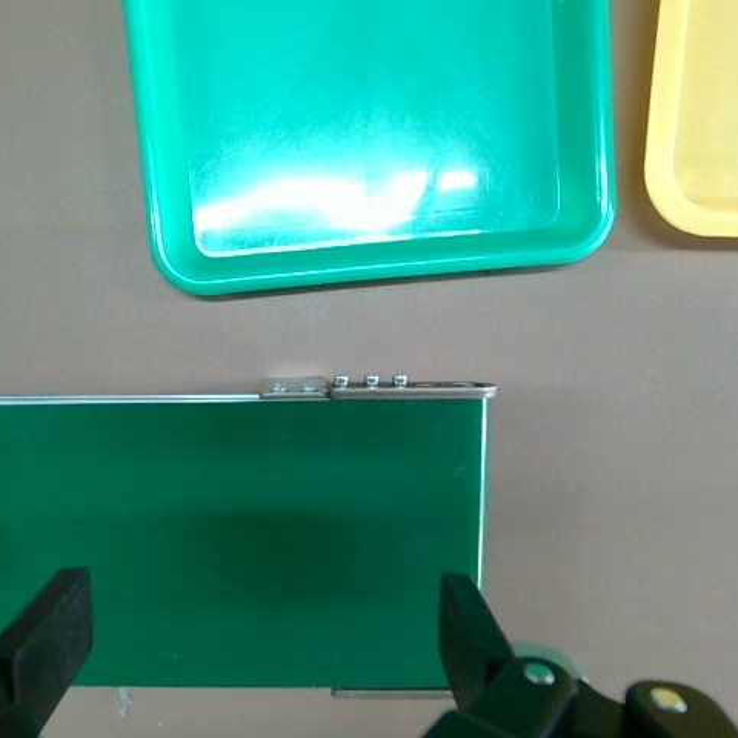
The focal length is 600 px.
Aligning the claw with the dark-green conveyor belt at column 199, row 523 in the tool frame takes 43 millimeters to the left and 31 millimeters down.
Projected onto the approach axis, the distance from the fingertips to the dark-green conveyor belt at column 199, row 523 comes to 129 millimeters.
